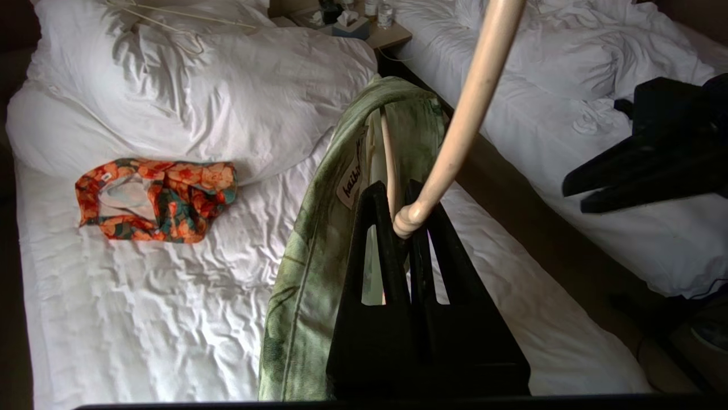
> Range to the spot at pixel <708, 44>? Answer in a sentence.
The z-distance from the camera to the spot at pixel <708, 44> is 137.8 centimeters.
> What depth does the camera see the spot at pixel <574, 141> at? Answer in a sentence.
The estimated depth of the spot at pixel <574, 141> from the camera is 129.7 centimeters.
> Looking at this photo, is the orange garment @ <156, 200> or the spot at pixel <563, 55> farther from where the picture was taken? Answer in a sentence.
Of the pair the orange garment @ <156, 200> and the spot at pixel <563, 55>, the one farther out is the spot at pixel <563, 55>.
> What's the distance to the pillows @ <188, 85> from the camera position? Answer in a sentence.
The camera sees the pillows @ <188, 85> at a depth of 97.9 centimeters.
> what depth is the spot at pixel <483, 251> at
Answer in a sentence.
Along the camera's viewing axis, the spot at pixel <483, 251> is 99.3 centimeters out.
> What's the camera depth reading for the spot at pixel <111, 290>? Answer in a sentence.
From the viewpoint of this photo, the spot at pixel <111, 290> is 93.0 centimeters away.
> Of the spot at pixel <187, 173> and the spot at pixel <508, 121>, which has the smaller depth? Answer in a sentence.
In this photo, of the spot at pixel <187, 173> and the spot at pixel <508, 121>, the one closer to the camera is the spot at pixel <187, 173>.
